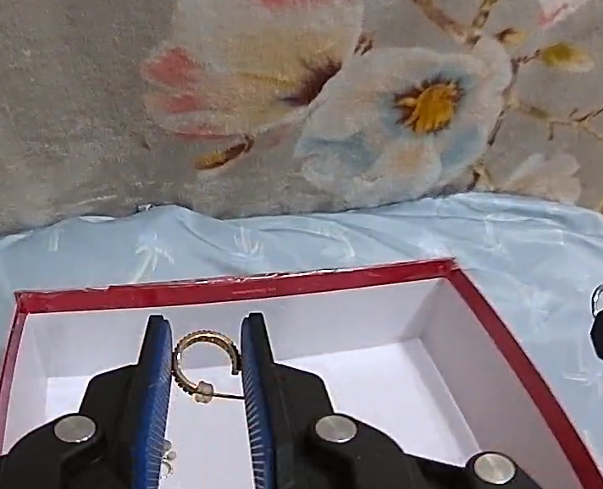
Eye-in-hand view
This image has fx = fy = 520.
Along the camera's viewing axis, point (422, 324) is 44.2 centimetres out.
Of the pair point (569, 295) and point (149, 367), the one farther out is point (569, 295).
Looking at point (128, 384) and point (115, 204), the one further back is point (115, 204).
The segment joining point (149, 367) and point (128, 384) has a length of 0.6 centimetres.
